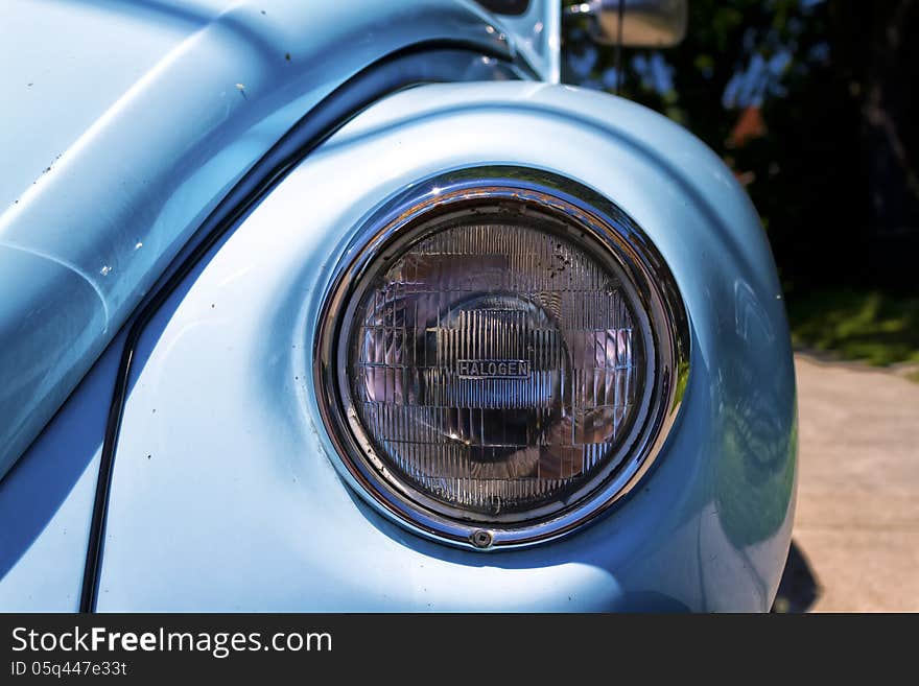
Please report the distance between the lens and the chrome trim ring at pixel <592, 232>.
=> approx. 70.1 centimeters
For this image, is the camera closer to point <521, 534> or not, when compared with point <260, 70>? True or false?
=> true
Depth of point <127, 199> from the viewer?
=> approx. 75.5 centimeters
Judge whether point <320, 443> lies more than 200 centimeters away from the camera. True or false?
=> false
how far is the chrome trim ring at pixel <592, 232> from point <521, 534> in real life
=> approx. 17.2 centimeters
